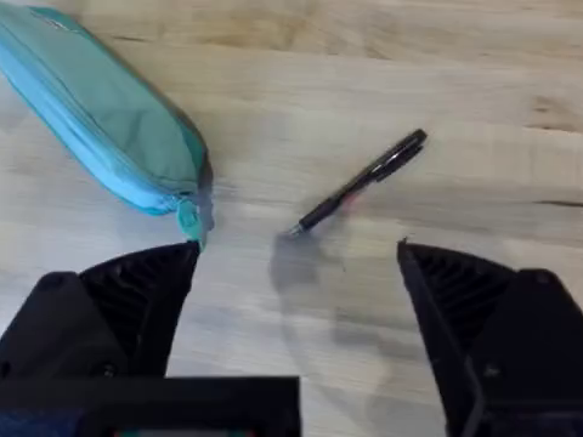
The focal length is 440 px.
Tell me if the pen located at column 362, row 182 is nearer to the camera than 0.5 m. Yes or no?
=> Yes.
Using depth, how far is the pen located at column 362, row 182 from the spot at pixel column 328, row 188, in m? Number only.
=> 0.030
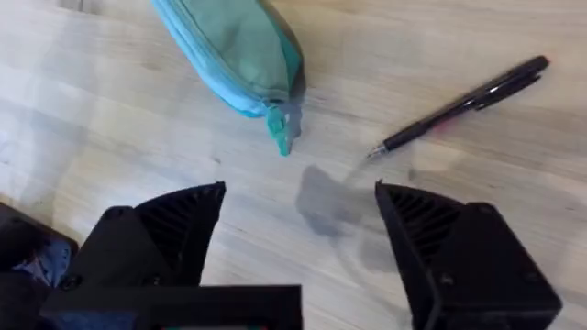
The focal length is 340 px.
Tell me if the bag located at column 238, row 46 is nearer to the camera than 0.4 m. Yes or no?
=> Yes.
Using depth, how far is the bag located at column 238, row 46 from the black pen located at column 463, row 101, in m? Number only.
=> 0.178
